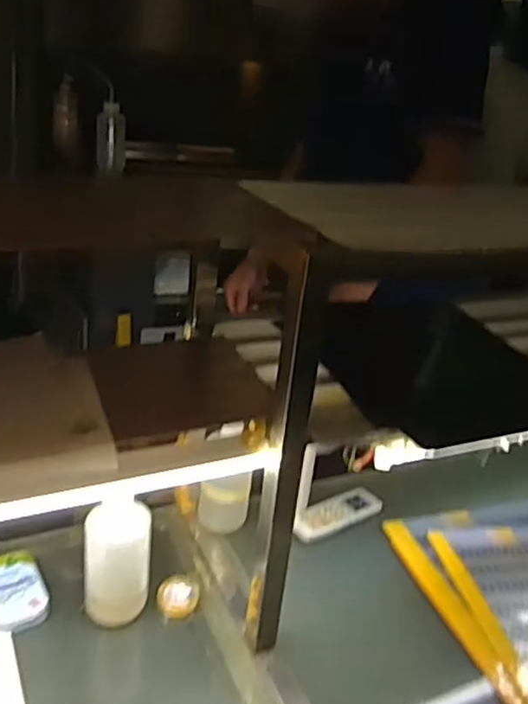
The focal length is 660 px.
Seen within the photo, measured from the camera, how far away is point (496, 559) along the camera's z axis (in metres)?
1.044

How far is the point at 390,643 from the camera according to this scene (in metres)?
1.021

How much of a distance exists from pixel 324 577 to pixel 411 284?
22.96 inches

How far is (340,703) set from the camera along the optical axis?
3.312 ft

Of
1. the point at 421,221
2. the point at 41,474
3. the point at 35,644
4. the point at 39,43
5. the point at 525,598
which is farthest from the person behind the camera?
the point at 39,43

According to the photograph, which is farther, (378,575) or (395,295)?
(395,295)

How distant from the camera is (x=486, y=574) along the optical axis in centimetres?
101.3

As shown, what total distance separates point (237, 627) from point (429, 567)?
29.7 centimetres

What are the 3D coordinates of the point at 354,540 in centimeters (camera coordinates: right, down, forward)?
(14.6, 30.1, 106.7)

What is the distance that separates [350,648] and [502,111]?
1847mm

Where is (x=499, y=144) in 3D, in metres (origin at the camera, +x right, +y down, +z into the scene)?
(0.817, -0.718, 2.245)

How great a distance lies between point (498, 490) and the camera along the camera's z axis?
1.600 meters

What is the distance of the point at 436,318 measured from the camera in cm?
135.5

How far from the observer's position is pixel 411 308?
1325 millimetres

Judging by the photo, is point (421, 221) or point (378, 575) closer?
point (378, 575)

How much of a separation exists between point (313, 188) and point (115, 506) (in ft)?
2.324

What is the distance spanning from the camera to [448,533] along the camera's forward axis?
3.479 feet

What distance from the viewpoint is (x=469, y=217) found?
119.7 cm

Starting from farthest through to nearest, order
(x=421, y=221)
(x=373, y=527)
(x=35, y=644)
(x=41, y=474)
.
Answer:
1. (x=421, y=221)
2. (x=373, y=527)
3. (x=35, y=644)
4. (x=41, y=474)

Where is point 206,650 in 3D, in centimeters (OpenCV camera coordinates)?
(-7.0, 36.8, 82.8)

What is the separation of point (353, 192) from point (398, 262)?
0.534 ft

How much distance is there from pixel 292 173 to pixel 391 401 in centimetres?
54.1

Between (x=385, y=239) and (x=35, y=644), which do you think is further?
(x=385, y=239)
